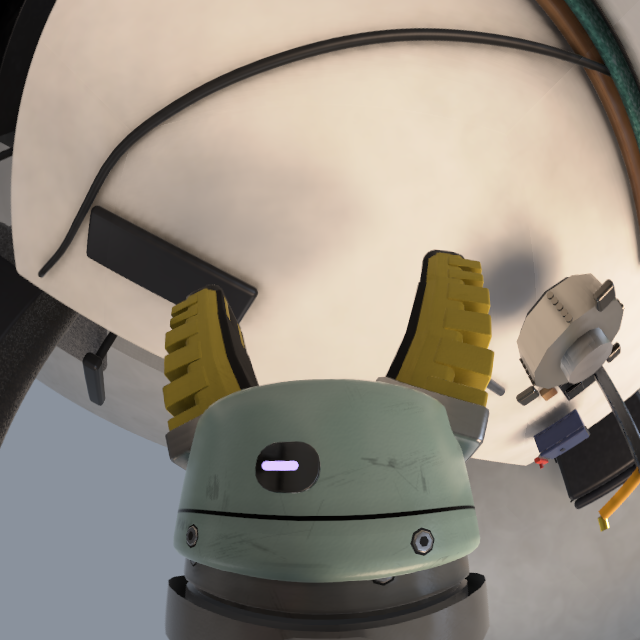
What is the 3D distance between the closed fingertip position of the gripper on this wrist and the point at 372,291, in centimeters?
13.6

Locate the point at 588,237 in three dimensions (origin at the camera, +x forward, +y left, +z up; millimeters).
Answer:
(187, -291, 89)

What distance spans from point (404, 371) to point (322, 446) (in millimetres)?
36

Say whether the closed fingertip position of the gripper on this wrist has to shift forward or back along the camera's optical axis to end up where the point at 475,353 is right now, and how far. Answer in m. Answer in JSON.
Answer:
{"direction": "back", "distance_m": 0.055}

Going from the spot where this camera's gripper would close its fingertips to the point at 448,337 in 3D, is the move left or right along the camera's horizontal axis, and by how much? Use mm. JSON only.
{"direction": "right", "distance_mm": 34}

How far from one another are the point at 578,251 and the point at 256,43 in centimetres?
35.1

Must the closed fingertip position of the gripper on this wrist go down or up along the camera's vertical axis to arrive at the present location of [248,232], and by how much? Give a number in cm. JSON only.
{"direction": "up", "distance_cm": 6.2}

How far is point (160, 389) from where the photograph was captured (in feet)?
5.577

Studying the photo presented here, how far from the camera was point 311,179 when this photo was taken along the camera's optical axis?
17.9cm

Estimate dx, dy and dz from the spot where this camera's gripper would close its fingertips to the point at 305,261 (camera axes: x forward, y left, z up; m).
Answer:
(0.106, 0.014, 0.041)

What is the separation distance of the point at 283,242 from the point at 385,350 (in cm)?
16.3

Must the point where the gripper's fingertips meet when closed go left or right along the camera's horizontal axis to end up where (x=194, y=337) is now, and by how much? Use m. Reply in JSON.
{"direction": "left", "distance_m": 0.046}

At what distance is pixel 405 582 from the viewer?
25 mm

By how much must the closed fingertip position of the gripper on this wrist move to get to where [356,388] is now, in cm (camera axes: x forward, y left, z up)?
(-7.3, -0.5, -1.9)

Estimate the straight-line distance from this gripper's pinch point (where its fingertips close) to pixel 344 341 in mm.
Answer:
173

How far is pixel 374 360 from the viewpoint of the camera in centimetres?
30.8

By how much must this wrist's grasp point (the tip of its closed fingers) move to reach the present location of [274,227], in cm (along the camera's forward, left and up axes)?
(8.6, 3.7, 6.4)

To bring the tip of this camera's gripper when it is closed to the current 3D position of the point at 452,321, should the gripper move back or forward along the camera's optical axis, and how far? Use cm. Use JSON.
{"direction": "back", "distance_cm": 4.5}

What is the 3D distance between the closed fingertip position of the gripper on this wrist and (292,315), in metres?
0.148

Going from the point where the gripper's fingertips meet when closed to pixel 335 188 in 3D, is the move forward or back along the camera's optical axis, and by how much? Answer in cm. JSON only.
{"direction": "forward", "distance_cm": 6.5}
